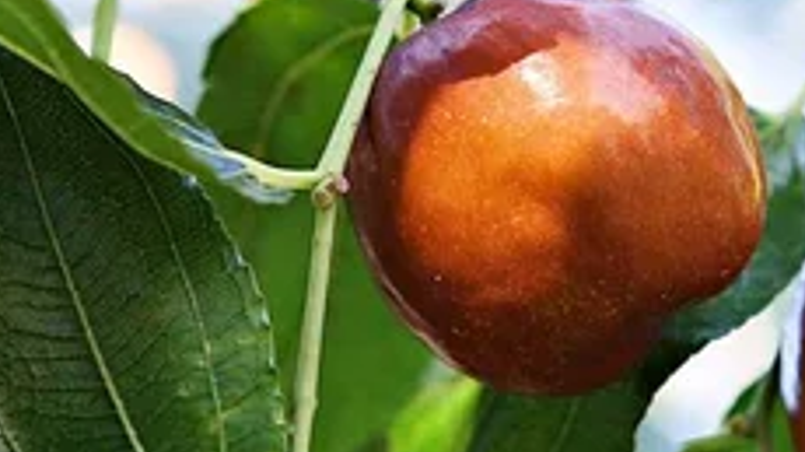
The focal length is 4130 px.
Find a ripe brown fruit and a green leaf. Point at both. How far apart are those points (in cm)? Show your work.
Ripe brown fruit: at (554, 183), depth ≈ 32.6 cm
Green leaf: at (82, 369), depth ≈ 30.8 cm
Difference in the image plane ≈ 3.8 cm
Depth difference = 32.6 - 30.8 = 1.8 cm
Distance = √(difference in the image plane² + depth difference²) = √(3.8² + 1.8²) = 4.2 cm
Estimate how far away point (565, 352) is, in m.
0.331
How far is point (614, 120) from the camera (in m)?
0.328
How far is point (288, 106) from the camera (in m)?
0.372
